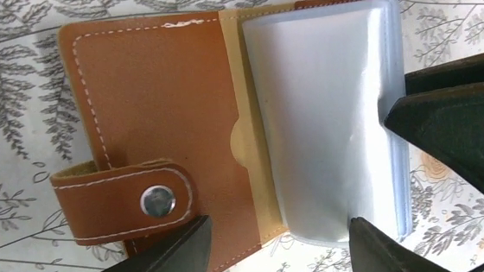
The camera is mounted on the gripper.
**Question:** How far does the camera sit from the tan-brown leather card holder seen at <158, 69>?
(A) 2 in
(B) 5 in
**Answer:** B

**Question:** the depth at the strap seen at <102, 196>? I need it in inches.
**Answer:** 4 in

